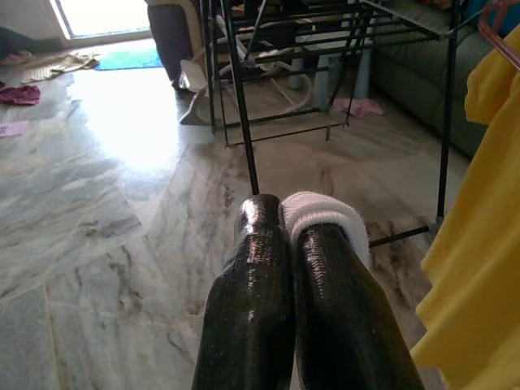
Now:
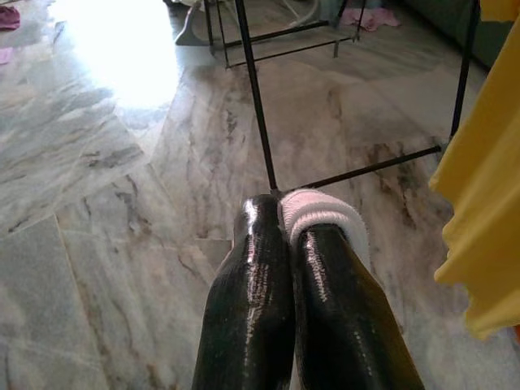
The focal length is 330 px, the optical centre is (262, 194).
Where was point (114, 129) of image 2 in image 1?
[114, 200]
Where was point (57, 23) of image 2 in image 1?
[73, 101]
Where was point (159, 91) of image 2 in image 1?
[161, 165]
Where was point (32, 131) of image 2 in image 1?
[34, 199]
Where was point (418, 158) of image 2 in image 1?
[409, 237]
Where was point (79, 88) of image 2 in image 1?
[85, 159]
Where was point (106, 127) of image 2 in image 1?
[106, 198]
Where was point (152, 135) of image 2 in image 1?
[151, 207]
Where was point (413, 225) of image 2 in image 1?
[407, 305]
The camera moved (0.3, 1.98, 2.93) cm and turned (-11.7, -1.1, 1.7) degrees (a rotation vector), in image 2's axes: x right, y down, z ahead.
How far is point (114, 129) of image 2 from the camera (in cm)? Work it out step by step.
Same point in image 1: (114, 200)
Lens distortion: small
With the camera's turn undone = (114, 200) rotated by (11.7, 1.1, -1.7) degrees = (119, 137)
Shift in y = 137 - 129 = 8 px, too small to triangulate
Depth ~ 113.4 cm
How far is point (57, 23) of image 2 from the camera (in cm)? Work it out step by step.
Same point in image 1: (73, 101)
Lens distortion: small
With the camera's turn undone = (73, 101) rotated by (11.7, 1.1, -1.7) degrees = (62, 30)
Shift in y = 30 - 23 = 7 px, too small to triangulate
Depth ~ 157.1 cm
